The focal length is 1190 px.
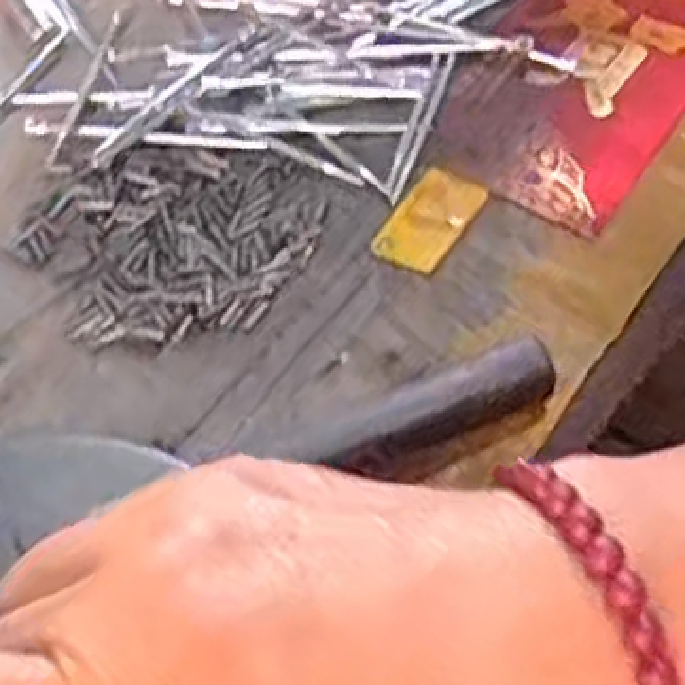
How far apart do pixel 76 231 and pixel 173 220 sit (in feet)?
0.11

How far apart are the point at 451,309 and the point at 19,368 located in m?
0.14

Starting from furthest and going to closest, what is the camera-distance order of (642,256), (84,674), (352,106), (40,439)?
1. (352,106)
2. (642,256)
3. (40,439)
4. (84,674)

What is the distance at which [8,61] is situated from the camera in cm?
46.7

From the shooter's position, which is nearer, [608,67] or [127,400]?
[127,400]

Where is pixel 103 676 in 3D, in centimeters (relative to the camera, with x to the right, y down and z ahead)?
(-4.0, 5.7, 21.3)

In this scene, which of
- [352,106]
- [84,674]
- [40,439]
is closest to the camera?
[84,674]

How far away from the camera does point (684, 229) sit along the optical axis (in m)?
0.41

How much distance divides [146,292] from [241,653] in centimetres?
20.1

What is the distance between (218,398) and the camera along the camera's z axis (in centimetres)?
37.5

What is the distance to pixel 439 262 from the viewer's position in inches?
15.81

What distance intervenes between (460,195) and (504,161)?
25mm

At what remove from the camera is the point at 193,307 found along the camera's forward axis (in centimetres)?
39.3

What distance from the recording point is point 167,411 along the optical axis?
374 mm

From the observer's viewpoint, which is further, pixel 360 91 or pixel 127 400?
pixel 360 91

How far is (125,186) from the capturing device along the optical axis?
42.6 cm

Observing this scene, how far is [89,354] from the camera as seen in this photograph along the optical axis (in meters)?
0.39

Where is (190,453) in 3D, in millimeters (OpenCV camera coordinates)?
(-44, 32, 363)

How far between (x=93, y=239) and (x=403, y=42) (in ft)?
0.47

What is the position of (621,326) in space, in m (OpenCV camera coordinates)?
(0.092, -0.005, 0.382)

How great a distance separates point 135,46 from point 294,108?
0.08m

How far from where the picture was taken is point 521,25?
0.48 m
